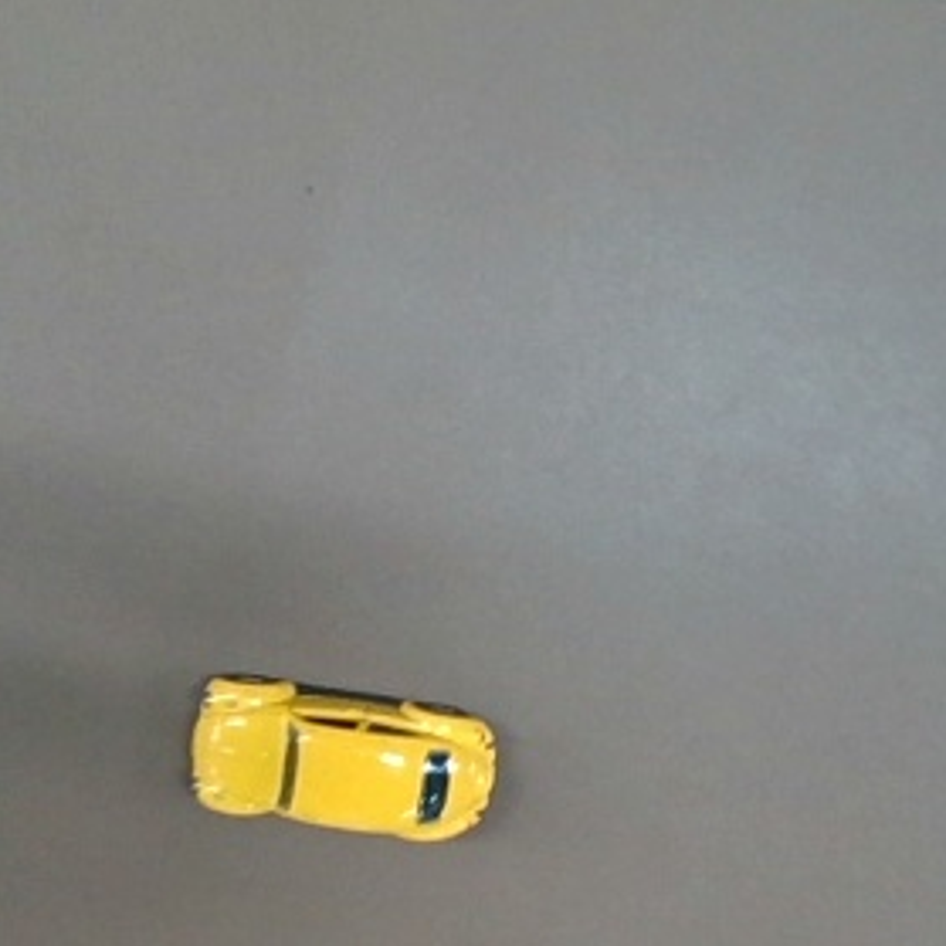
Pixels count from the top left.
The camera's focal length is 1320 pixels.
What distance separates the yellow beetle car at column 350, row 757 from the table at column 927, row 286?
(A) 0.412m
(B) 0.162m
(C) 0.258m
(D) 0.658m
C
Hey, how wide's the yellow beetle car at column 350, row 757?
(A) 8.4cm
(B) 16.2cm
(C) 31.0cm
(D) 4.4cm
D
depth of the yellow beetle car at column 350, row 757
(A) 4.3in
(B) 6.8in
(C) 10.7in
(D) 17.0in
D
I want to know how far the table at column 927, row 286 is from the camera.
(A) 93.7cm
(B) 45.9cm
B
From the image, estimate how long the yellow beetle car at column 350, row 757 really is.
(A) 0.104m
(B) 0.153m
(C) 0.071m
A
